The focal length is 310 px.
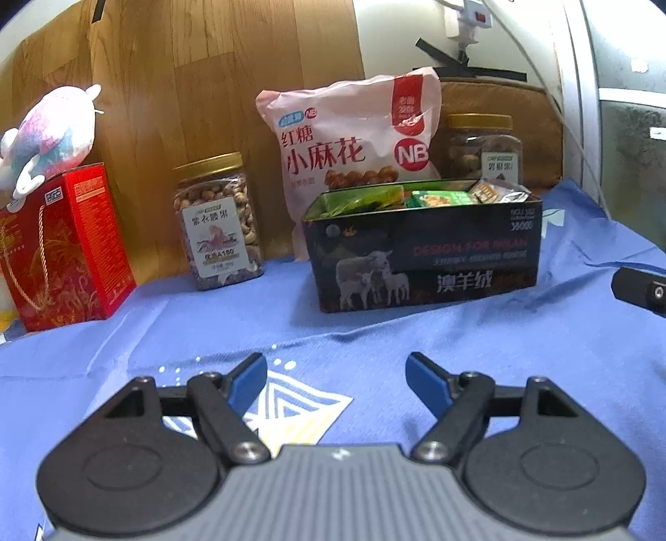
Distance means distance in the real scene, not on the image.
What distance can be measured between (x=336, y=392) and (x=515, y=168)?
0.358 metres

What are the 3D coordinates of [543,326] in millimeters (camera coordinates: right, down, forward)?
(153, 31, 197)

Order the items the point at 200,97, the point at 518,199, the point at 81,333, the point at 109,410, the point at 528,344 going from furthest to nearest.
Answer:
the point at 200,97 → the point at 81,333 → the point at 518,199 → the point at 528,344 → the point at 109,410

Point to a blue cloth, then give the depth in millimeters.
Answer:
(458, 341), 199 millimeters

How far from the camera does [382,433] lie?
148 mm

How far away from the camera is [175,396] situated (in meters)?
0.085

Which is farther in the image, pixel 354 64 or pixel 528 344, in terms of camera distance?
pixel 354 64

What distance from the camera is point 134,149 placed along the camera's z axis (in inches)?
13.69

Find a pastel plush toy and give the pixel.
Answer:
(50, 129)

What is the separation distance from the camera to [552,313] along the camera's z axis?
20.7 cm

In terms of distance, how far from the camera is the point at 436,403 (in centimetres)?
10.5

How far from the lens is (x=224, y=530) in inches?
1.43

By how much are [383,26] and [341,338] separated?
0.441 meters

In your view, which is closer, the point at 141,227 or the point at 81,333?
the point at 81,333

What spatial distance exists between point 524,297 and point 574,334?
0.177 feet

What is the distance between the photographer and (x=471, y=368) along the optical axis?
0.177 m

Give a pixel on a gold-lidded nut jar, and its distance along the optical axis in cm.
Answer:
(219, 221), 32.8 cm

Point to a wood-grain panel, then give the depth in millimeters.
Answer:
(208, 104), 345 millimeters

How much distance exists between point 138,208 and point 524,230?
49.3cm

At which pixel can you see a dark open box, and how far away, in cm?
(421, 258), 24.0 cm

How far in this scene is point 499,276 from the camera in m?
0.241

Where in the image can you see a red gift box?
(63, 250)

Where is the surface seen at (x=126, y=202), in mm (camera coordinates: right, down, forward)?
(-328, -127, 379)
